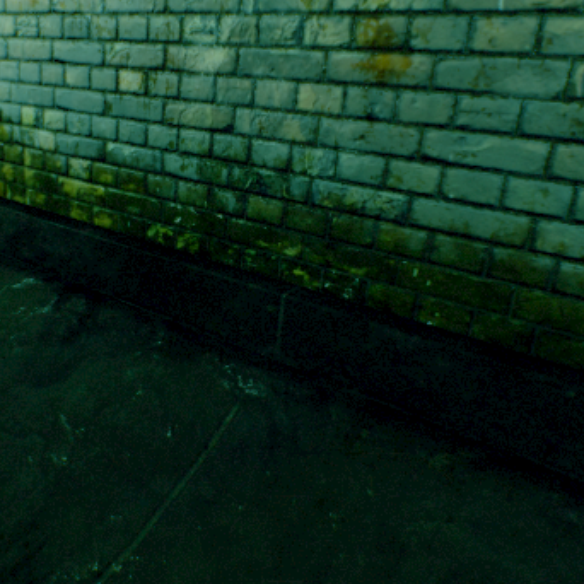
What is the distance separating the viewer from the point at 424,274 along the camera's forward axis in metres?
1.61

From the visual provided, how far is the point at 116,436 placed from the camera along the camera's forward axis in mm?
1645

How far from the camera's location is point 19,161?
2415 mm

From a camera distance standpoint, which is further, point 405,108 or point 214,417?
point 214,417

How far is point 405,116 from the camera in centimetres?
151

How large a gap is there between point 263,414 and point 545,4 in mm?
1270

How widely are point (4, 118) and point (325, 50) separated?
1661 millimetres

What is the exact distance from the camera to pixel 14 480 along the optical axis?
1543 mm

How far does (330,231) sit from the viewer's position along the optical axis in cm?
172

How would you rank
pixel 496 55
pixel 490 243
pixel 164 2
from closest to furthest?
pixel 496 55, pixel 490 243, pixel 164 2

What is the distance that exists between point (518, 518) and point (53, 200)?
211cm

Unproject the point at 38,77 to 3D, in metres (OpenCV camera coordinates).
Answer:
(-1.09, -0.92, 2.20)

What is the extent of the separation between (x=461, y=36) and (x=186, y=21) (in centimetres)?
91

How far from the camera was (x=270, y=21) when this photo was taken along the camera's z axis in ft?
5.32

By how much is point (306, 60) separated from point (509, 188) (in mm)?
682

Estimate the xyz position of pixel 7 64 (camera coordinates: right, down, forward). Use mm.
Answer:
(-1275, -1022, 2282)

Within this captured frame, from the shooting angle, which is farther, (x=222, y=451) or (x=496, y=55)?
(x=222, y=451)

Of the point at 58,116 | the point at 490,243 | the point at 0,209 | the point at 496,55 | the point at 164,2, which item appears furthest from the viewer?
the point at 0,209

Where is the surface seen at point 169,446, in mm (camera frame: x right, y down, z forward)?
(-366, 450, 1604)

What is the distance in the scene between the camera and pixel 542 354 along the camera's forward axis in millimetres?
1510

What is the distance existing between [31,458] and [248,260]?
3.05ft

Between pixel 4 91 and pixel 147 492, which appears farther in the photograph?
pixel 4 91

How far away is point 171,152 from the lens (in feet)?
6.40
